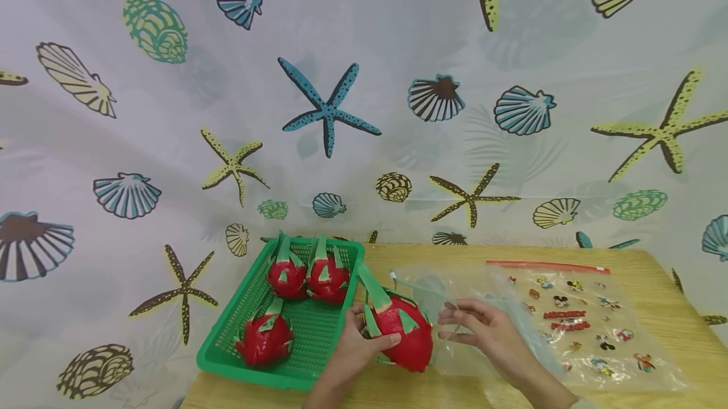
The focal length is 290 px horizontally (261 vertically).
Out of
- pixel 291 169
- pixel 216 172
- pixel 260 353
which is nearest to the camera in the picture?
pixel 260 353

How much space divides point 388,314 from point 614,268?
578 mm

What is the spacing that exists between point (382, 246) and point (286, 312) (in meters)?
0.312

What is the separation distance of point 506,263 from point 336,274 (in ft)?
1.344

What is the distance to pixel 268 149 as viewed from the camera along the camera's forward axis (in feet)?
2.089

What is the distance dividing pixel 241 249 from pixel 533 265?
73.3cm

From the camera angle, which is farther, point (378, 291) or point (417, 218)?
point (417, 218)

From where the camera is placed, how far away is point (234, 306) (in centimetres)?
61.3

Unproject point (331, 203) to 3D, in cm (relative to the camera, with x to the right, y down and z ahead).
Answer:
(-7.6, -0.2, 70.1)

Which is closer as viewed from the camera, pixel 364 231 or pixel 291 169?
pixel 291 169

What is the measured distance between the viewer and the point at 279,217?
812 mm

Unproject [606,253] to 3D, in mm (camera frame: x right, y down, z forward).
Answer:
(595, 134, 696)

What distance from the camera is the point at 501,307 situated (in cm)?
60.8

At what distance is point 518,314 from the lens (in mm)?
595

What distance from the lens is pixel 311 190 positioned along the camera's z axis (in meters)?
0.708

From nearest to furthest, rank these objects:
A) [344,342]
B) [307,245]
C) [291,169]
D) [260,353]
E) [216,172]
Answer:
[344,342] → [260,353] → [216,172] → [291,169] → [307,245]

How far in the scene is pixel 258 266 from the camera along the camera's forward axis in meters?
0.668

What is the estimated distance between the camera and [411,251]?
789 mm

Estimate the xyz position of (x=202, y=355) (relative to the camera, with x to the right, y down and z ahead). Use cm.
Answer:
(-29.7, 31.3, 53.0)

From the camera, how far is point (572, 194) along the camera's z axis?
1.962 ft

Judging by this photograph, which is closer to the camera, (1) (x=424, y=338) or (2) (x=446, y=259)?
(1) (x=424, y=338)

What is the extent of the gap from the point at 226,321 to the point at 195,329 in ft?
0.207

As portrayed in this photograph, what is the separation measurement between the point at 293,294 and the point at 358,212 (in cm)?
26.9
